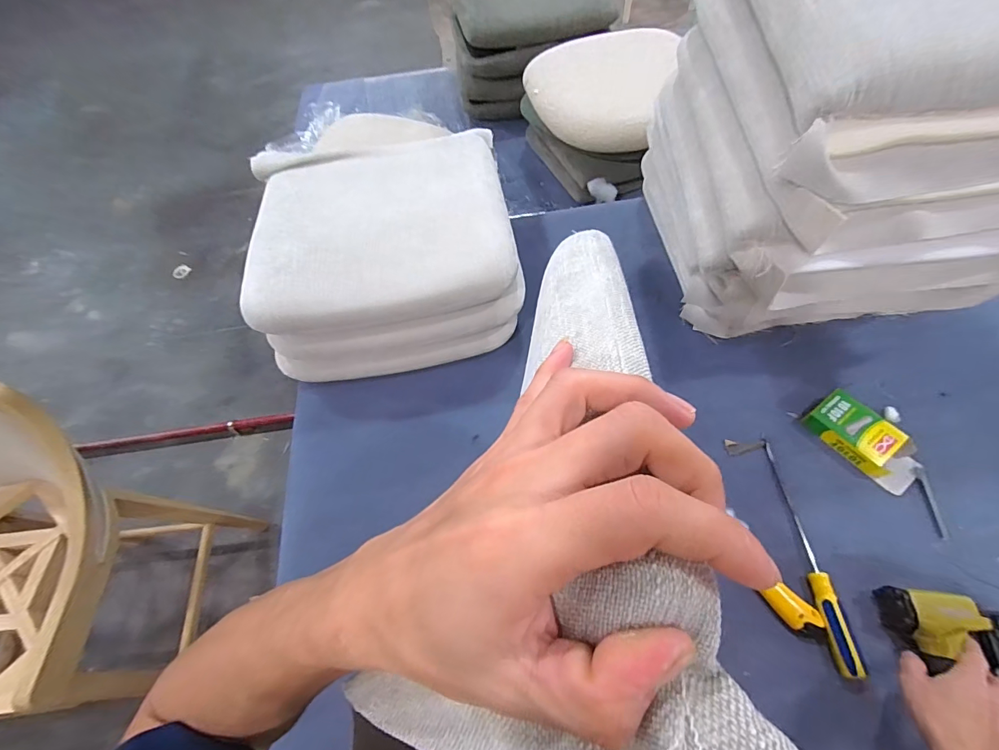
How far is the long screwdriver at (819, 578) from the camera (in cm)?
58.3
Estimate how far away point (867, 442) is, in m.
0.63
